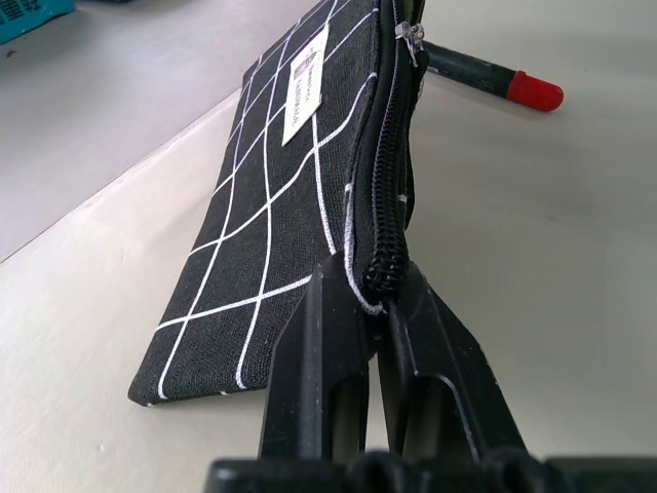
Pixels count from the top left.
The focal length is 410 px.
From the camera's viewpoint, the farther of point column 242, row 167 and point column 73, row 390 is point column 242, row 167.
From the camera's viewpoint, the farther of point column 546, row 102 and point column 129, row 362 is point column 546, row 102.
From the camera's viewpoint, the farther of point column 221, row 393 and point column 364, row 367 is point column 221, row 393.
Point column 323, row 200 has a depth from the camera of 11.9 cm.
Measured point to point, point column 242, row 167 and point column 129, row 362 are 10.0 cm apart.
